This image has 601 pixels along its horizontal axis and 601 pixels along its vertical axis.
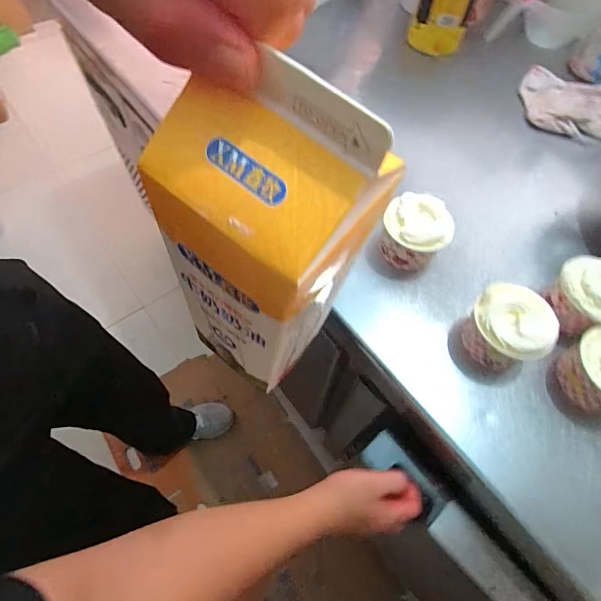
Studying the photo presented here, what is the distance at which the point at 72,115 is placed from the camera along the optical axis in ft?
6.997

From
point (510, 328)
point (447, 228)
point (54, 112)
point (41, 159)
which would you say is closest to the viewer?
point (510, 328)

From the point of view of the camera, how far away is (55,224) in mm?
1513

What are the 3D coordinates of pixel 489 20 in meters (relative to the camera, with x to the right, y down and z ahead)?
(0.372, -0.552, 0.758)

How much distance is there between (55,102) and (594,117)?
2.471m

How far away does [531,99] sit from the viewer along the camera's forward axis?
62.6 centimetres

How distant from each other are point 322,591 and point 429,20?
1.315m

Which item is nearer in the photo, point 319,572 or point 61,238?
point 319,572

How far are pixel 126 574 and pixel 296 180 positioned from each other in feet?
0.909

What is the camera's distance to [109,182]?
1.630 meters

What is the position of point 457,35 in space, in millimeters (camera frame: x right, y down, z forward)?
(274, -464, 672)

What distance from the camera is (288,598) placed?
1.009m

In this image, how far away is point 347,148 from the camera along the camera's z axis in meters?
0.114

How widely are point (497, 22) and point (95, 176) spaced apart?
153.3 cm

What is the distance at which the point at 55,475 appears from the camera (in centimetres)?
56.6

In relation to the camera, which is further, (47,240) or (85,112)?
(85,112)

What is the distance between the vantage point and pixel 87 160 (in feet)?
5.474

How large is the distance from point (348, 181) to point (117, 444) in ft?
3.945

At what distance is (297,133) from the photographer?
0.390ft

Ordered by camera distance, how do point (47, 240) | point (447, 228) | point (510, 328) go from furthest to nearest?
point (47, 240)
point (447, 228)
point (510, 328)

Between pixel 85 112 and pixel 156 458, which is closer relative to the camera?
pixel 156 458

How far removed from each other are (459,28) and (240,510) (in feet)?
2.684

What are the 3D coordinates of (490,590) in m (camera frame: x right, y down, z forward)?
(0.185, 0.282, 0.374)
